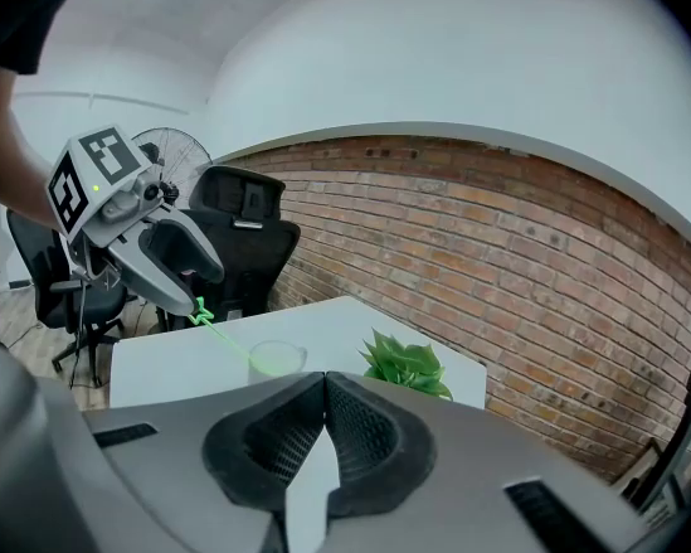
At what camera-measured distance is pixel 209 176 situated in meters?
0.466

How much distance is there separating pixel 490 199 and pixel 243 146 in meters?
1.469

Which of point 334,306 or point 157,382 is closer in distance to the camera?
point 157,382

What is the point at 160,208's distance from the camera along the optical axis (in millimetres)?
154

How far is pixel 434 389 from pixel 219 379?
360 mm

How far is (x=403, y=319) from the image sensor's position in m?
0.729

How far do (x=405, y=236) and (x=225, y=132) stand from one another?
178.8 centimetres

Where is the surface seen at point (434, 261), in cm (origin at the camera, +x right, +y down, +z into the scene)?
(31.7, -5.4, 65.1)

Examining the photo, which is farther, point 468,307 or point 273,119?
point 273,119

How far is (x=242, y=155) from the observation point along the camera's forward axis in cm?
122.9

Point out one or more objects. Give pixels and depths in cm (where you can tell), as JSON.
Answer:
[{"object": "stick", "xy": [223, 335]}, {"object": "cup", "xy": [278, 360], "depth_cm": 26.1}]

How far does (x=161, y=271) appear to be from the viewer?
0.123m

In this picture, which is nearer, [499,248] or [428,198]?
[499,248]

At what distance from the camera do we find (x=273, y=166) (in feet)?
3.619

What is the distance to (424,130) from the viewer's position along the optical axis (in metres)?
0.536

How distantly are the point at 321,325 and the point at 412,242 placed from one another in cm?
44.1

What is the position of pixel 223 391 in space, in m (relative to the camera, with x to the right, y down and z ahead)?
(-0.207, 0.199, 0.257)

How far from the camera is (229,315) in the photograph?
667mm
